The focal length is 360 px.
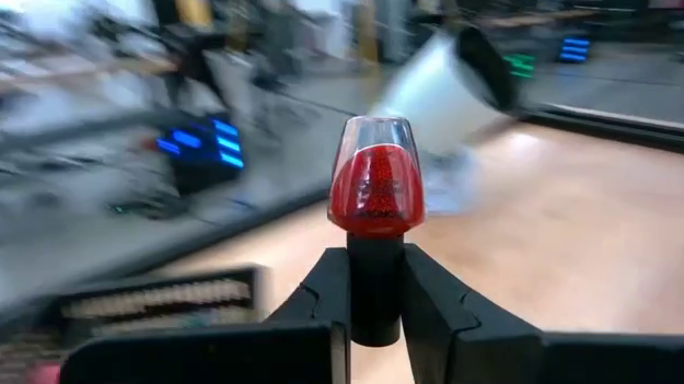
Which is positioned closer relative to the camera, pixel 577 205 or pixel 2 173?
pixel 577 205

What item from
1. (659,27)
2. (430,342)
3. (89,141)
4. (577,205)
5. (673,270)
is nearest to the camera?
(430,342)

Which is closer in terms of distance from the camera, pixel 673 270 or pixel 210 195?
pixel 673 270

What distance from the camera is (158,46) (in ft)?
8.092

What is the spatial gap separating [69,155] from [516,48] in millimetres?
4470

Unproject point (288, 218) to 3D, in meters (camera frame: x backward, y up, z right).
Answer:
(-0.420, -0.031, -0.063)

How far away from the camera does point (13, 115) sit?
2.116 m

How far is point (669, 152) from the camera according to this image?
22.26 inches

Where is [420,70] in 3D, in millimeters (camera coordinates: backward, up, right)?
(-368, 126, 82)

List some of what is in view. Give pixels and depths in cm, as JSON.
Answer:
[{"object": "red bottle", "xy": [375, 189], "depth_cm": 9.2}]

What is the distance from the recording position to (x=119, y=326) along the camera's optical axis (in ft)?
0.826

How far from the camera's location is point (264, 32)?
3.007 m

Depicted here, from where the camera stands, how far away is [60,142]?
223.4 centimetres

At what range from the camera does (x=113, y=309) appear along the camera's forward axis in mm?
250

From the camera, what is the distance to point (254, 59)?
2.968m

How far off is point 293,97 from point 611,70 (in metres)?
3.576

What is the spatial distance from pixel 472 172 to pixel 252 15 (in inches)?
115.21

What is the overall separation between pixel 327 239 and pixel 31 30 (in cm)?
296.1
